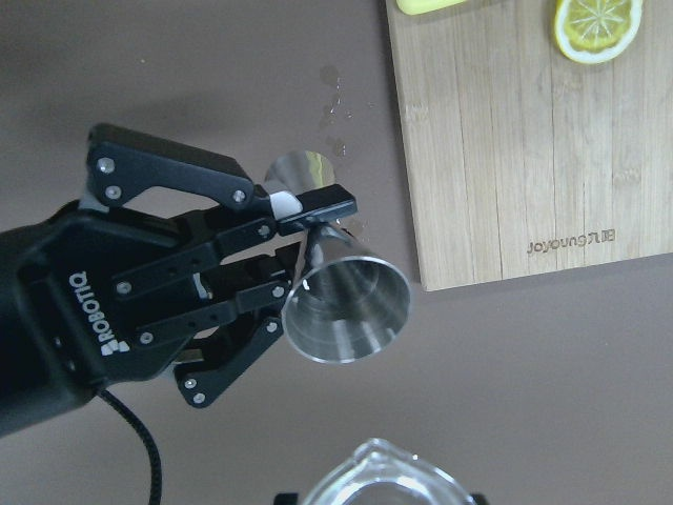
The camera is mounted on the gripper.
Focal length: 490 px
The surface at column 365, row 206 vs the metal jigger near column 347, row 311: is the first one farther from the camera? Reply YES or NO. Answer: YES.
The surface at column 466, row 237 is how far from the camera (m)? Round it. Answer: 0.38 m.
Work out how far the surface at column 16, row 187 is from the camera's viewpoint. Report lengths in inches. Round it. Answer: 15 in.
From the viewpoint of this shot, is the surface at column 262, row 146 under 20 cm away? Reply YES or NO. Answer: NO.
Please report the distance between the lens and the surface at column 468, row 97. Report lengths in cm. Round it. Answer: 35 cm.
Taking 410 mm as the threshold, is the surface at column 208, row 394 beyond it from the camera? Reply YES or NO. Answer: NO.
